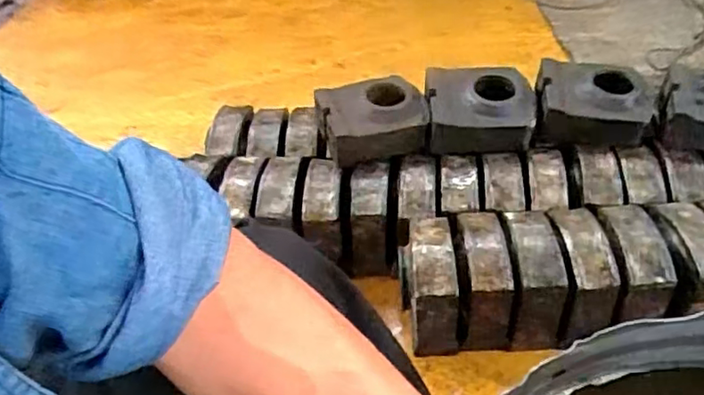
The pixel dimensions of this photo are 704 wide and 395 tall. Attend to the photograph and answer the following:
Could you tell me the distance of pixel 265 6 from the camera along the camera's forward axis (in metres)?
2.094

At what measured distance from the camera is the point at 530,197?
3.418 feet

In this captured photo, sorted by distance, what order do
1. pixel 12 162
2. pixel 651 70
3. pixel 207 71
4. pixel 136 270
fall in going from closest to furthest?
pixel 12 162, pixel 136 270, pixel 651 70, pixel 207 71

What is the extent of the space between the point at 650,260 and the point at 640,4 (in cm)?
121.3

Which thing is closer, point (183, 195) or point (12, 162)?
point (12, 162)

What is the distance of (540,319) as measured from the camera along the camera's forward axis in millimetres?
894

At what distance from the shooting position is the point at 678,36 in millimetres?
1677

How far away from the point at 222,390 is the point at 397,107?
2.635ft

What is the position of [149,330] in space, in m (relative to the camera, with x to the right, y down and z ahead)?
(-0.104, 0.068, 0.311)

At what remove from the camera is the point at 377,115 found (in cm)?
107.1

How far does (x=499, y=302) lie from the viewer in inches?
35.82

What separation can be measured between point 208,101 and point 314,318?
1462 mm

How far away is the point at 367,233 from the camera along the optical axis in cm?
107.4

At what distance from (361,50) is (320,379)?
58.91 inches

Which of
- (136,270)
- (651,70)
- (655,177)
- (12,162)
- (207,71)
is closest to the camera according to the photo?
(12,162)

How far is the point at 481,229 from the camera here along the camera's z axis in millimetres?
971

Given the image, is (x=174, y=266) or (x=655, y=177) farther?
(x=655, y=177)

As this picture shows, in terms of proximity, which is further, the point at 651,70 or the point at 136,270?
the point at 651,70

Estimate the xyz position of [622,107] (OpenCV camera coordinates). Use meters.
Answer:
(0.466, -0.156, 1.049)

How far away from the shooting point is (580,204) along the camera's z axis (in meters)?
1.007

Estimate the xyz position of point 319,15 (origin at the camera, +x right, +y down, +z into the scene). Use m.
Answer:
(-0.106, -0.591, 1.973)

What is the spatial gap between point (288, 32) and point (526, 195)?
3.890ft

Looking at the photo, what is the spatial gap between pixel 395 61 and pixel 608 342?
1318mm
